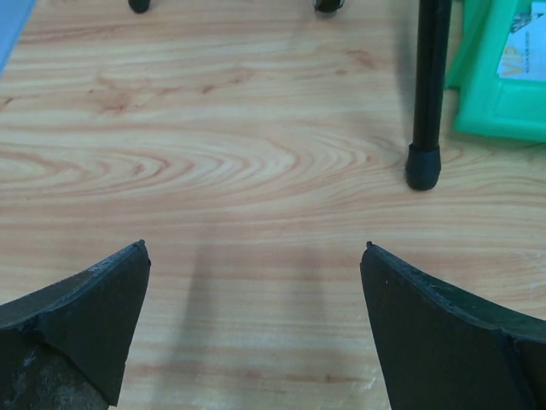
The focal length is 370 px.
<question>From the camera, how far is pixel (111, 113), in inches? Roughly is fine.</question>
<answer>Roughly 10 in.</answer>
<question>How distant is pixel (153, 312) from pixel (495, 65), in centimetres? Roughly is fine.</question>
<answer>Roughly 22 cm.</answer>
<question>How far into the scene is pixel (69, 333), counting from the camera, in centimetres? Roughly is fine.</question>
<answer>Roughly 8 cm.</answer>
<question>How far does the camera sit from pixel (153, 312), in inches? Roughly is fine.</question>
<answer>Roughly 8 in.</answer>
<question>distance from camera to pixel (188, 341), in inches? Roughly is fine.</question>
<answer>Roughly 8 in.</answer>
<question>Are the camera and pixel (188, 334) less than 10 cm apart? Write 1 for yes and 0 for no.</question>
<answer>0</answer>
